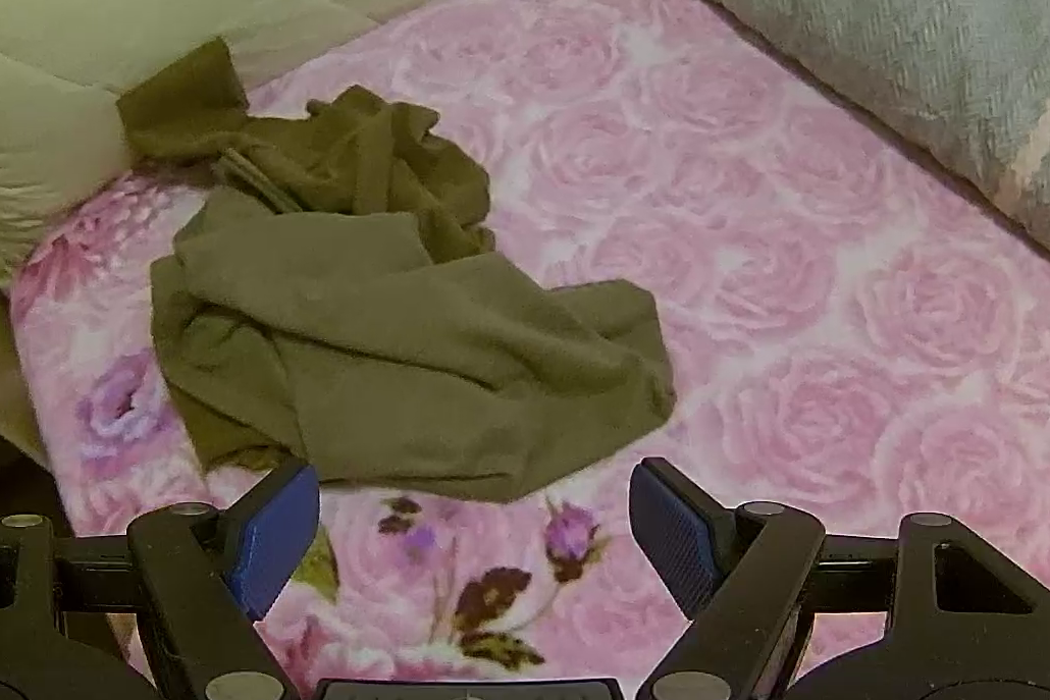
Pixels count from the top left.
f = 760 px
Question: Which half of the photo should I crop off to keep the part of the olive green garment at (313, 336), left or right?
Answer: Right.

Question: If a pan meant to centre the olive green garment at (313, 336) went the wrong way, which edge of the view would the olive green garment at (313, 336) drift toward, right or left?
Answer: Left.

